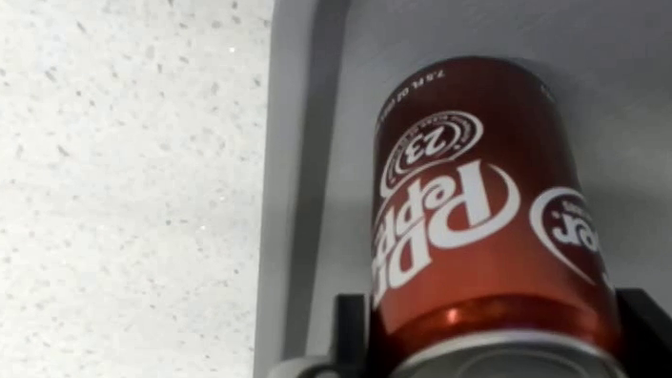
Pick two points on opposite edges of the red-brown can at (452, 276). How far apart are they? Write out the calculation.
Real span: about 5.1 cm
Endpoints: (373, 293), (599, 246)
Apparent span = sqrt((599 - 373)^2 + (293 - 246)^2) = 231 px
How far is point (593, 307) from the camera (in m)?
0.138
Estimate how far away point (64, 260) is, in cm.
27.6
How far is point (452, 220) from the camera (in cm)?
15.2
